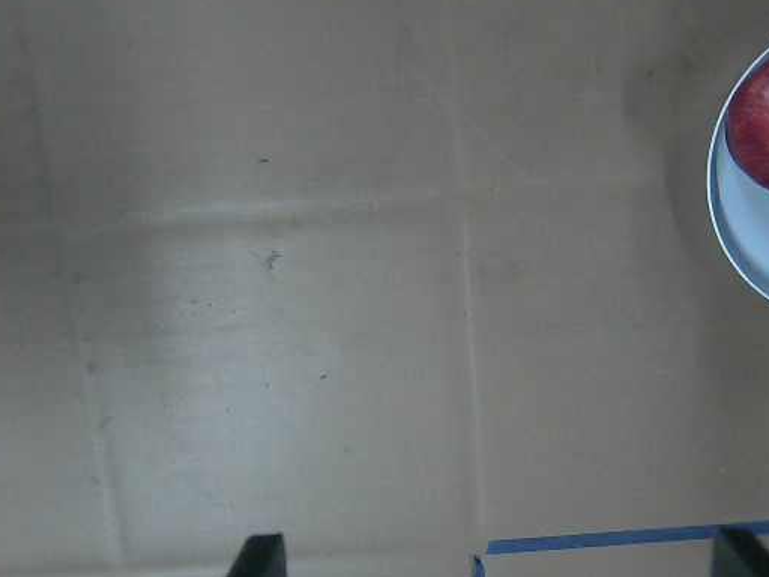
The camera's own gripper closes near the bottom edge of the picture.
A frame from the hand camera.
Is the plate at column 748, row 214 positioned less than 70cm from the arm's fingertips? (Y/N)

Y

